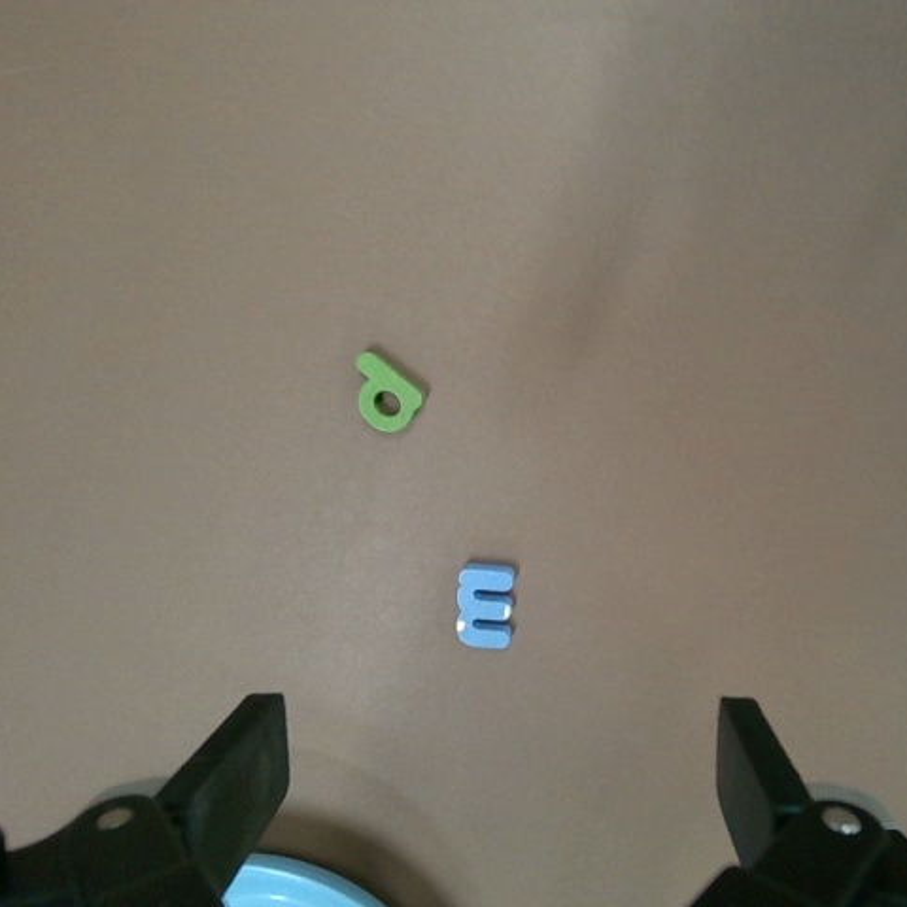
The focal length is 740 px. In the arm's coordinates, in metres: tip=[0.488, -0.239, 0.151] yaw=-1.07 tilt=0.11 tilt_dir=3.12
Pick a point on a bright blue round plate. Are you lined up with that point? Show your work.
Bright blue round plate: pixel (267, 879)
Where the gripper would land: (545, 534)
Error right in the image ≈ -0.141 m
Error up in the image ≈ -0.176 m
Image right, in the arm's axes = (cos(yaw), sin(yaw)) = (cos(-1.07), sin(-1.07)) = (0.480, -0.877)
Image up, in the arm's axes = (-sin(yaw), cos(yaw)) = (0.877, 0.480)
Move = error right × image right + error up × image up = -0.141 × (0.480, -0.877) + (-0.176) × (0.877, 0.480) = (-0.222, 0.039) m
Goal = tip + move = (0.488, -0.239) + (-0.222, 0.039) = (0.266, -0.200) m
Distance to move = √((-0.222)² + 0.039²) = 0.225 m
Lined up (within 0.02 m)? 0.225 ≥ 0.02, so no
